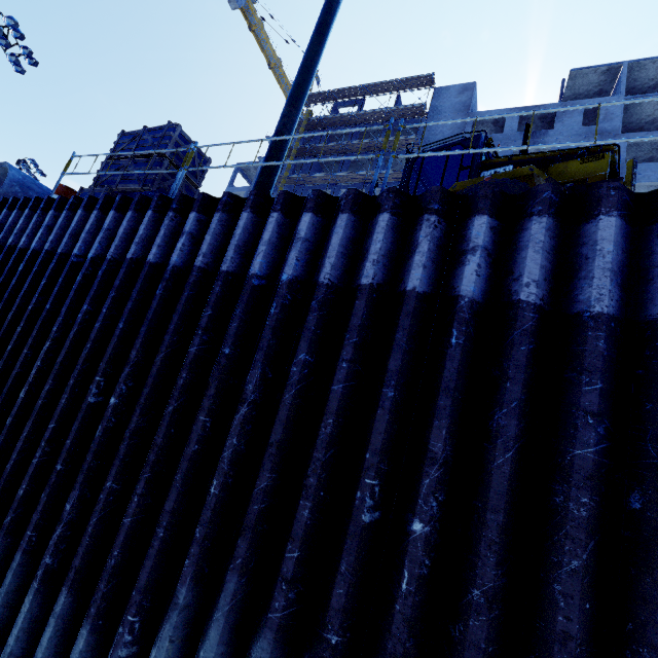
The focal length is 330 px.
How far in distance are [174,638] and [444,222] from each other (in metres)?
4.86

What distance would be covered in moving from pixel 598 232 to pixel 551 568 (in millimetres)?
2663

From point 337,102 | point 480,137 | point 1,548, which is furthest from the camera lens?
point 337,102

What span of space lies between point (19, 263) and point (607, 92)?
149 feet

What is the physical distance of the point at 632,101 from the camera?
3.45 metres

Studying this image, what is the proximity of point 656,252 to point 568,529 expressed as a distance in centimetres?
230

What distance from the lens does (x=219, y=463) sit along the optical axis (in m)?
3.46

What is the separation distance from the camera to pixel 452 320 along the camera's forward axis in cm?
306

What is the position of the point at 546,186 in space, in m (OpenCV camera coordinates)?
(2.06, -1.35, 3.12)

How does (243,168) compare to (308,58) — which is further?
(243,168)

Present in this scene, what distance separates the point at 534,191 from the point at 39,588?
6921 millimetres

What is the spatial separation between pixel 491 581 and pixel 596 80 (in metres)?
44.0

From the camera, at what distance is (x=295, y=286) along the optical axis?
12.8 ft

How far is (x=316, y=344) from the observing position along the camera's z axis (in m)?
3.55

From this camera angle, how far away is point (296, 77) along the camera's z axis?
627 cm

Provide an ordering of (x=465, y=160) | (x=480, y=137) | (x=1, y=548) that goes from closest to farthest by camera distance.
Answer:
(x=1, y=548)
(x=480, y=137)
(x=465, y=160)

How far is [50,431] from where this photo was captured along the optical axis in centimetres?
458

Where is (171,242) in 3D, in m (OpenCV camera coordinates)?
(-2.44, -1.35, 5.09)

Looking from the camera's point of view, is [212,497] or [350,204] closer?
[212,497]

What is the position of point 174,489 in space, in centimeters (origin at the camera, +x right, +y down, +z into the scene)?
(-167, 174, 356)

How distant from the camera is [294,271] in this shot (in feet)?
12.9

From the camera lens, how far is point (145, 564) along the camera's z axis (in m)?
3.40

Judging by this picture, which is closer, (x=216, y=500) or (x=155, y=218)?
(x=216, y=500)
